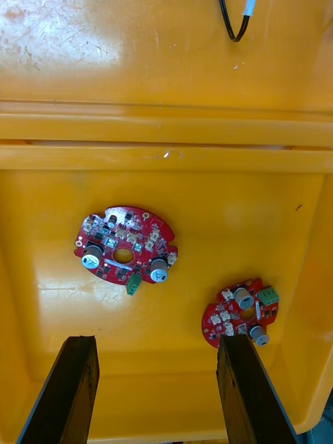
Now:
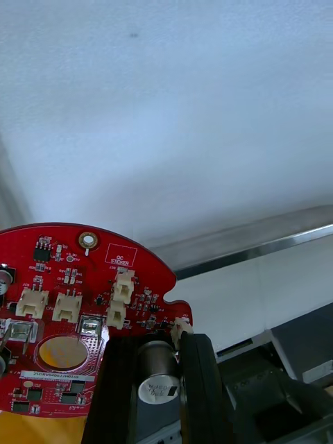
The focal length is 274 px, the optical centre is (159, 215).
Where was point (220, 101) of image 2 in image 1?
out of view
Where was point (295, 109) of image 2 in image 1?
out of view
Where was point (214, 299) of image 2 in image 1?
out of view
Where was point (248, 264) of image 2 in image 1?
out of view
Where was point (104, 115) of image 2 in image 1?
out of view
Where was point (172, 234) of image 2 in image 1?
out of view
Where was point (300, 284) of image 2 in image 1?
out of view
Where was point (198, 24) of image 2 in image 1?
out of view
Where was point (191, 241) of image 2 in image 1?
out of view
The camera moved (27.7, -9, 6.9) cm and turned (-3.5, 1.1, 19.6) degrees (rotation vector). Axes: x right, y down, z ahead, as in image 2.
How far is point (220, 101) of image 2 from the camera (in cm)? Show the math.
In image 1: out of view, so can't triangulate
Depth by eye: about 19.2 cm
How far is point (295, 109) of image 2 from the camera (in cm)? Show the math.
In image 1: out of view, so can't triangulate
Depth by eye: about 20.7 cm
